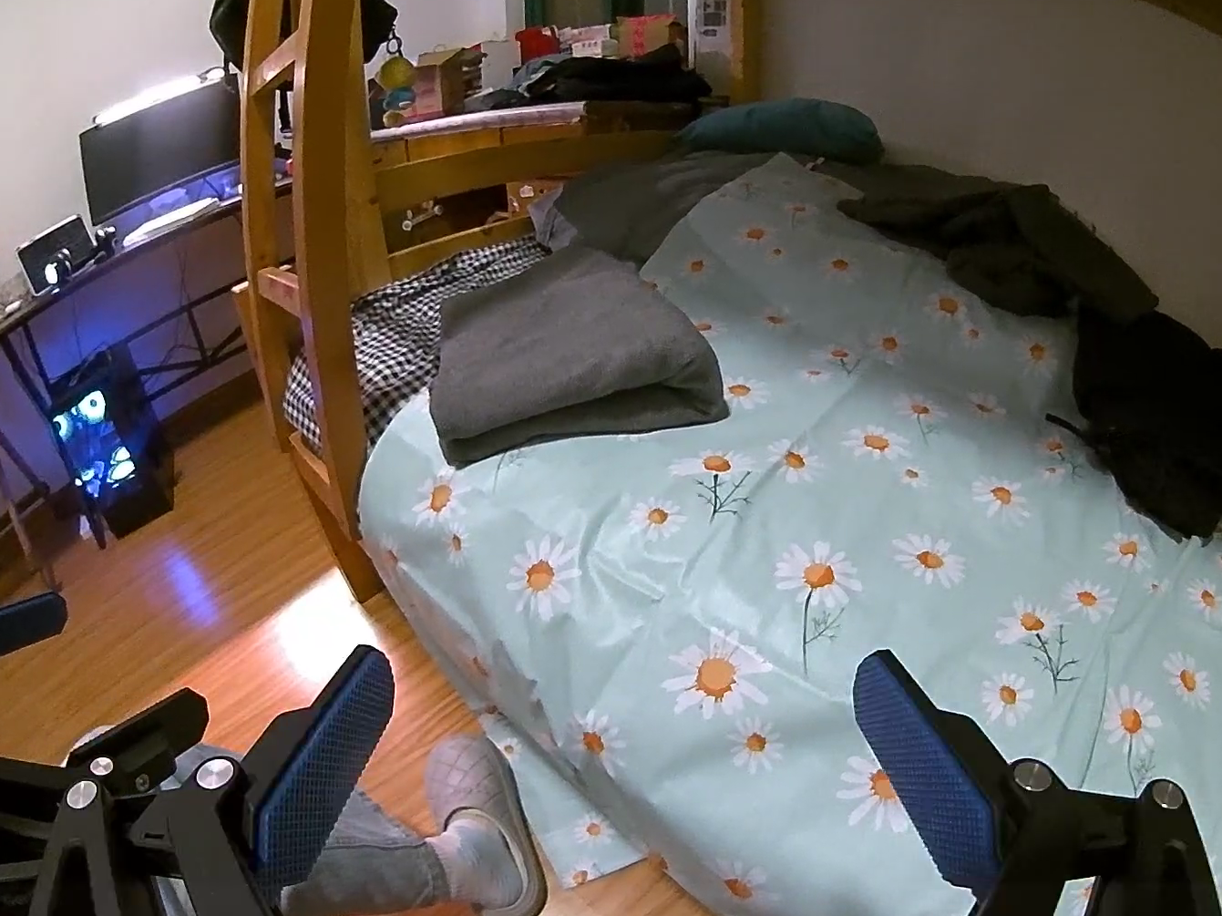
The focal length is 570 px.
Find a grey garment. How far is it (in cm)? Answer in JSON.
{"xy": [569, 347], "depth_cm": 50.0}
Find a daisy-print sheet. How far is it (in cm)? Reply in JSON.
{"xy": [660, 614], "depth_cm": 38.1}
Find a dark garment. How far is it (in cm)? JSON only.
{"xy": [1009, 244], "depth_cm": 56.4}
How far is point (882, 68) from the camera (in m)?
0.97
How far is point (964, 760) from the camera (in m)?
0.07
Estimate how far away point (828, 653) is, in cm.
33.9
